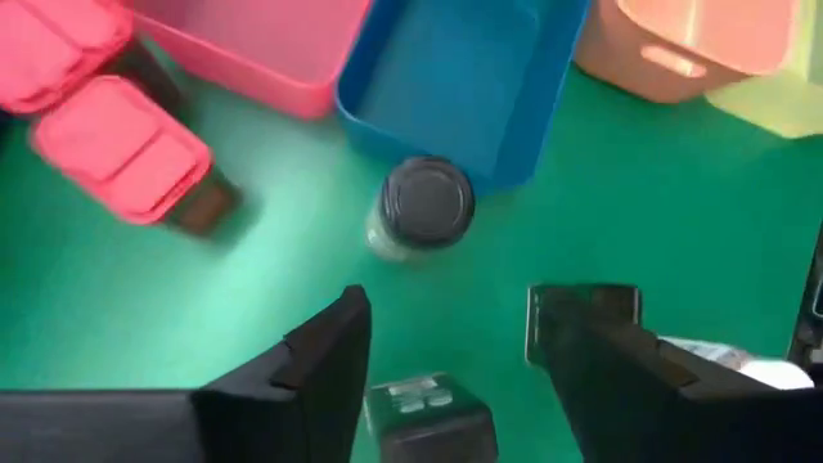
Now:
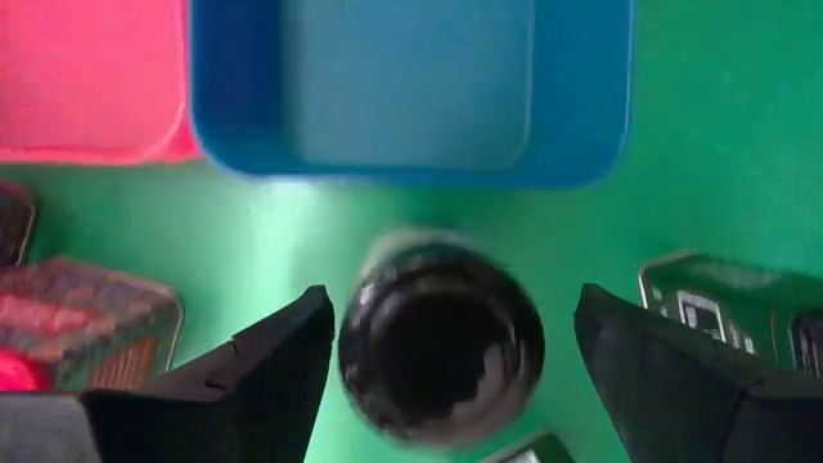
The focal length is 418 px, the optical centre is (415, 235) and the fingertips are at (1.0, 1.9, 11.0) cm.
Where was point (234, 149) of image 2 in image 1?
[346, 99]
